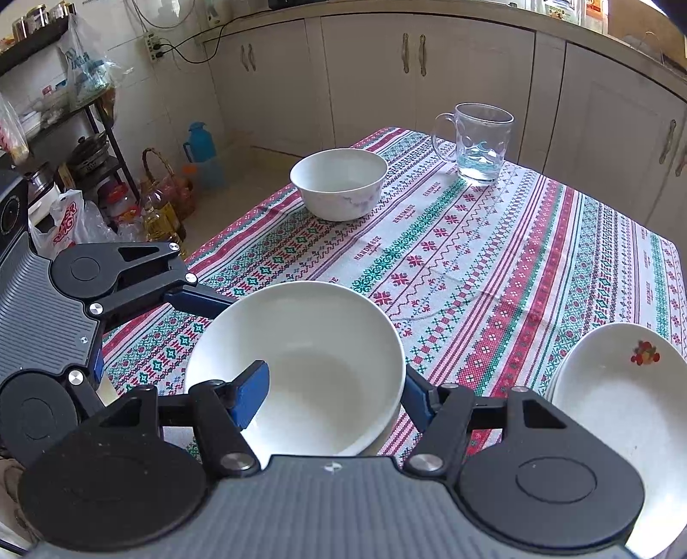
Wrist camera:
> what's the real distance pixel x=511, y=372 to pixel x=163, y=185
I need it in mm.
I'd say 1494 millimetres.
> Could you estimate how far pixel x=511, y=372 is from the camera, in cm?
It's roughly 21.3 centimetres from the lens.
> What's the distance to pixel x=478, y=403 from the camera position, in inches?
The camera is 3.5 inches from pixel x=478, y=403.
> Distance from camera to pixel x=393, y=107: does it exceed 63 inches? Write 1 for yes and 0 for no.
0
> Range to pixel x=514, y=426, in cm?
Maybe 6.6 centimetres.
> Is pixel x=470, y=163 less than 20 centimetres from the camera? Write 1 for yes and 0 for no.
0
